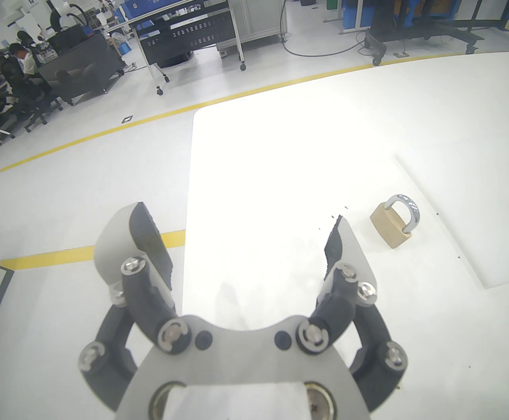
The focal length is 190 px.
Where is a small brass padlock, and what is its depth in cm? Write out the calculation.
Location: (390, 230)
Endpoints: (384, 202), (410, 236)
Span in pixels = √((410 - 384)² + (236 - 202)²) = 43 px
True span ≈ 4.7 cm
Distance from the camera = focal length × true span / span in pixels = 190 × 4.7 / 43 = 20.8 cm
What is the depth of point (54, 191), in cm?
171.8
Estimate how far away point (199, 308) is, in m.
0.212
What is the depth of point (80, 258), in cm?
120.0
